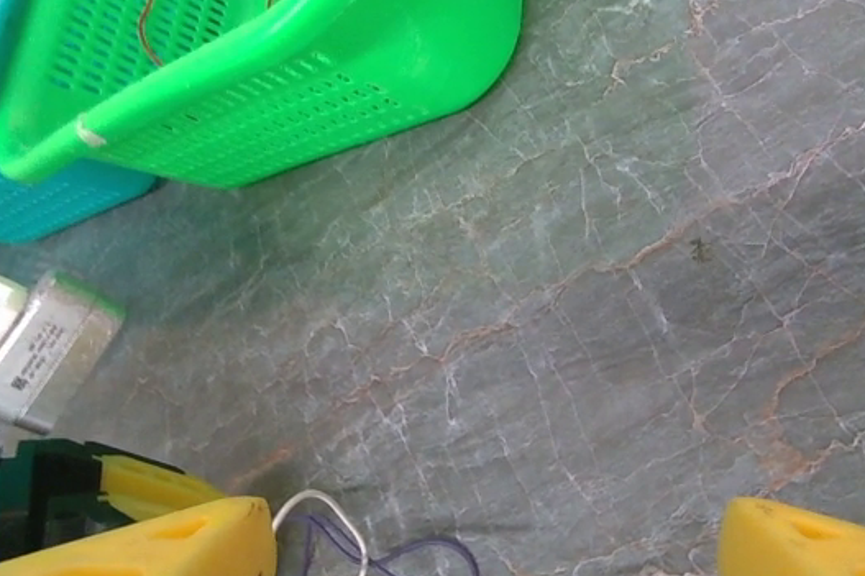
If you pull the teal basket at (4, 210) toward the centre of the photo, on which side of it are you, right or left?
right

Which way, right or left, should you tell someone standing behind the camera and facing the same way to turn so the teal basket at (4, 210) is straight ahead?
left

